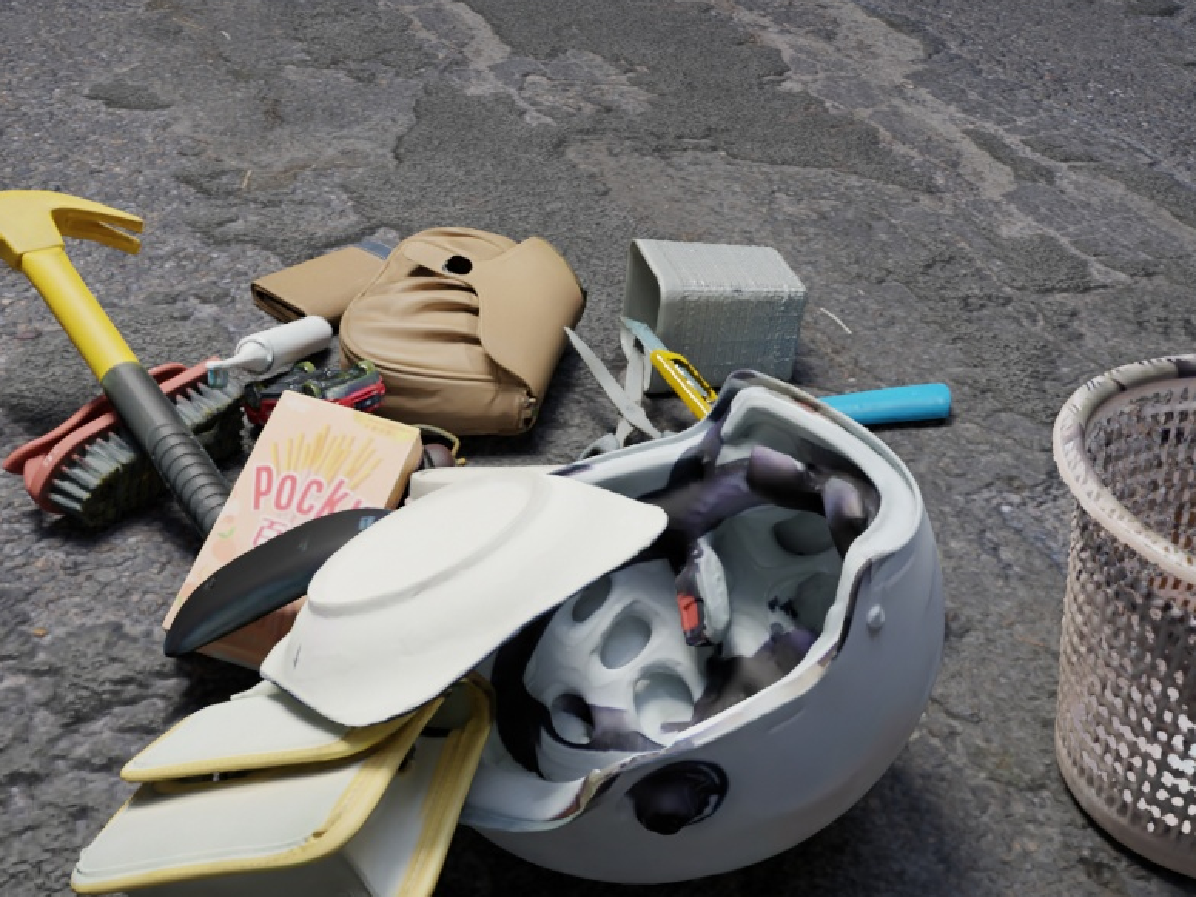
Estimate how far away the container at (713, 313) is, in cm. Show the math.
Edges: (621, 312), (804, 312)
Real size parallel to the image plane ≈ 13.4 cm
Size in the image = 804 − 621 = 183 px
Focal length ≈ 1410 px
Depth = focal length × real size / size in the image = 1410 × 13.4 / 183 = 103.2 cm
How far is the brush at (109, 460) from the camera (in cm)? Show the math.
Edges: (31, 499), (243, 385)
Real size parallel to the image plane ≈ 14.8 cm
Size in the image = √((243 − 31)² + (499 − 385)²) = 241 px
Depth = focal length × real size / size in the image = 1410 × 14.8 / 241 = 86.6 cm
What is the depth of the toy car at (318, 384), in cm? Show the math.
Edges: (242, 401), (383, 380)
Real size parallel to the image plane ≈ 9.1 cm
Size in the image = √((383 − 242)² + (401 − 380)²) = 143 px
Depth = focal length × real size / size in the image = 1410 × 9.1 / 143 = 89.7 cm
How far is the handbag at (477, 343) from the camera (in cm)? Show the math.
Edges: (340, 320), (580, 320)
Real size parallel to the image plane ≈ 16.8 cm
Size in the image = 580 − 340 = 240 px
Depth = focal length × real size / size in the image = 1410 × 16.8 / 240 = 98.7 cm
